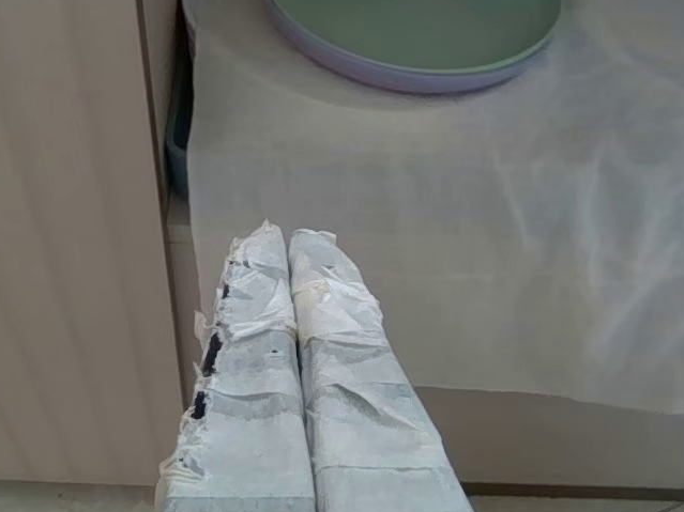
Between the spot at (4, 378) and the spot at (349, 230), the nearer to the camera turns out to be the spot at (349, 230).
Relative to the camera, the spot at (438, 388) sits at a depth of 551 millimetres.
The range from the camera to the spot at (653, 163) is 451 millimetres.
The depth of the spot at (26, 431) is 581 millimetres.
